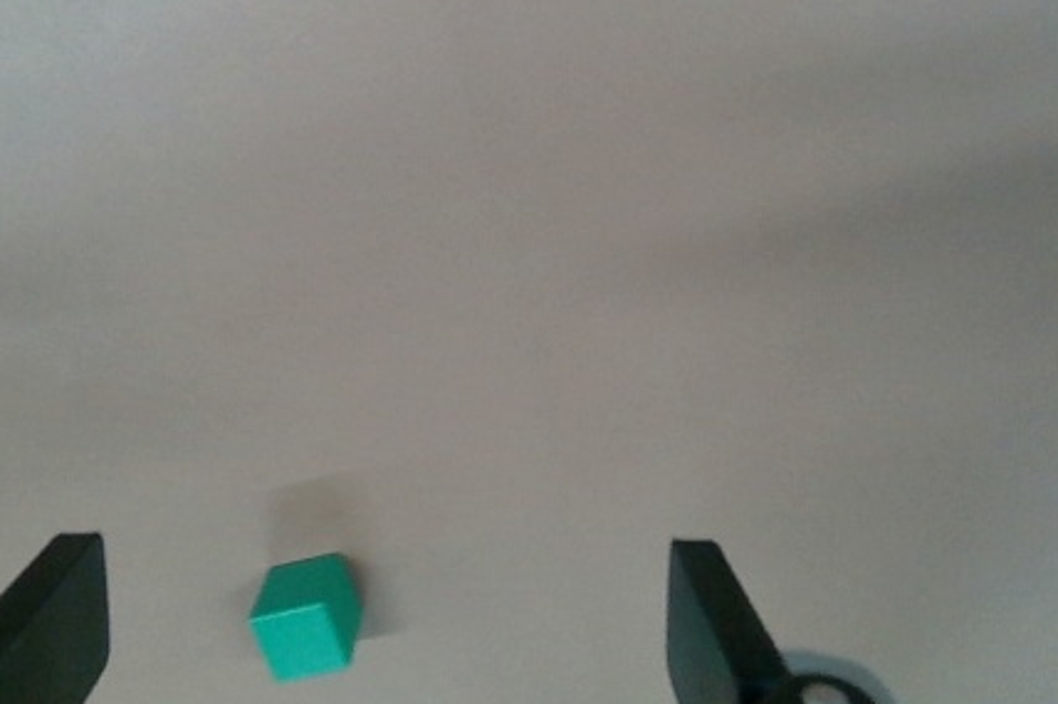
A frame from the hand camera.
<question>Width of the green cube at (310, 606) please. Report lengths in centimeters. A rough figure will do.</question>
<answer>The green cube at (310, 606): about 7 cm.</answer>
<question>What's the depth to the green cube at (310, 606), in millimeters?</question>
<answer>The depth is 560 mm.</answer>
